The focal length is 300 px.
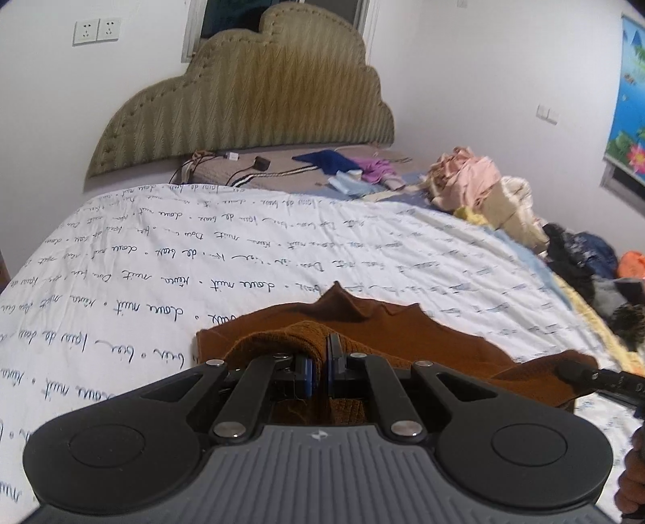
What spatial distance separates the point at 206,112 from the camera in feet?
3.355

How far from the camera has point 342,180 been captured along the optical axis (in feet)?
3.402

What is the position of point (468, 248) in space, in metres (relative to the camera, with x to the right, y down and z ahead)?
(0.361, -0.048, 0.664)

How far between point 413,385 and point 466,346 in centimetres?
37.4

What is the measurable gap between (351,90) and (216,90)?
925 mm

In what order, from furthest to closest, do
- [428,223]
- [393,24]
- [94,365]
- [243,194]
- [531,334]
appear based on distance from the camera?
[393,24] > [428,223] > [243,194] > [531,334] > [94,365]

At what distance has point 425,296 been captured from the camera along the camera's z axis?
0.501 metres

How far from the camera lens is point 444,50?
172.2 centimetres

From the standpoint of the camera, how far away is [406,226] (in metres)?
0.697

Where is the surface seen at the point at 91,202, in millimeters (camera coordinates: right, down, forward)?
(-541, -155, 557)

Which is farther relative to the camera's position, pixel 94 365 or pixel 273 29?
pixel 273 29

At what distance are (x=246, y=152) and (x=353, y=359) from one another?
52.21 inches

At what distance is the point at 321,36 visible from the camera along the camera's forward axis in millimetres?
1203

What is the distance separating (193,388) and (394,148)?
2550mm

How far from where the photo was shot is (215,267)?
440 mm

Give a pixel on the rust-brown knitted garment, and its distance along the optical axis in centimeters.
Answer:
(423, 339), 40.4 centimeters

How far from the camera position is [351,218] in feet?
2.106

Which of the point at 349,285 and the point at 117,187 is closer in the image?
the point at 349,285
